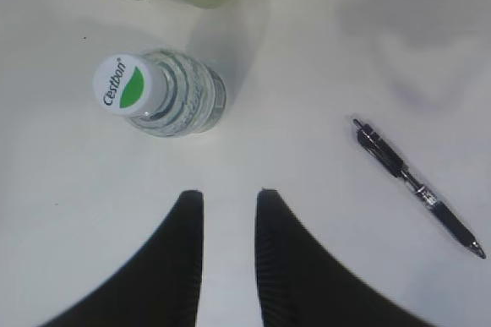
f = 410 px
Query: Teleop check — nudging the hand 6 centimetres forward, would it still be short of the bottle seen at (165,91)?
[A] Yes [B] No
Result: [A] Yes
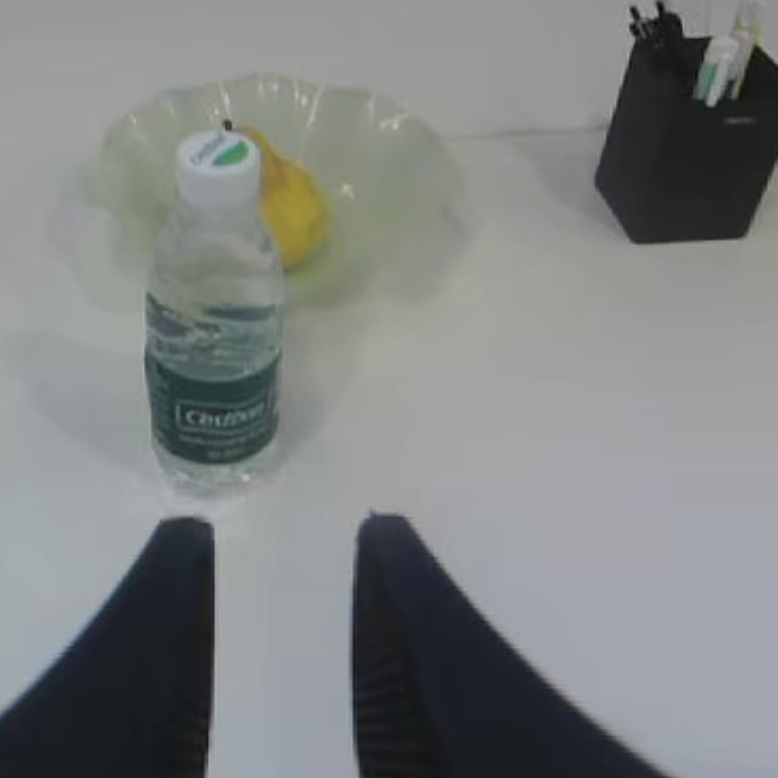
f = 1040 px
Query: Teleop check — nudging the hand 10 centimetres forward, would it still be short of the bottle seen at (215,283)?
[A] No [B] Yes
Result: [B] Yes
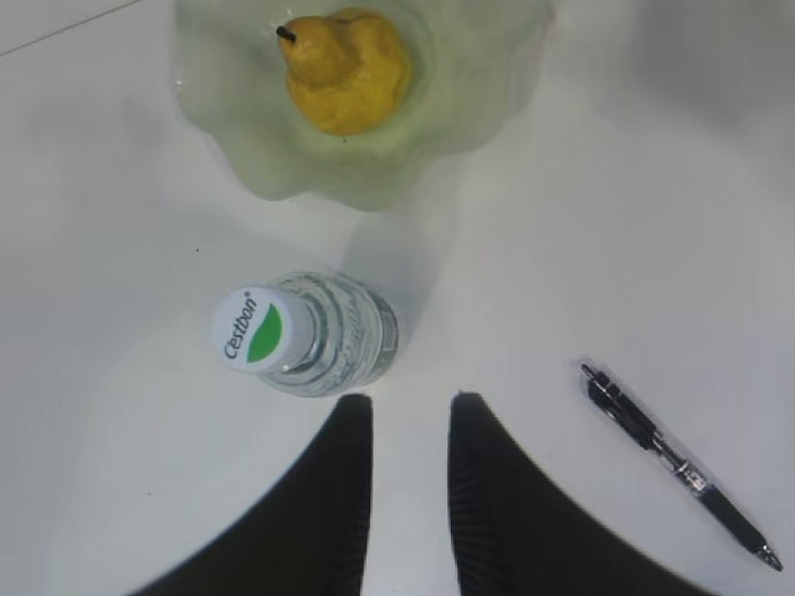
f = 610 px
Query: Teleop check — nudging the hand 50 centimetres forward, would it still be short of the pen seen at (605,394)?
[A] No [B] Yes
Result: [A] No
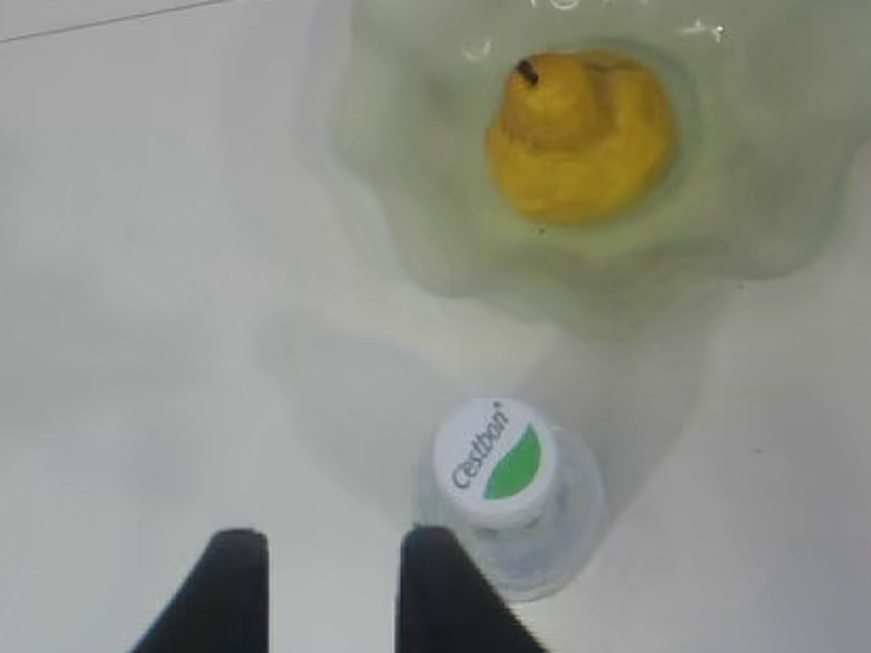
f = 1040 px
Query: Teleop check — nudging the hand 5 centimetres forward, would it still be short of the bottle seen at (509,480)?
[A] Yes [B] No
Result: [A] Yes
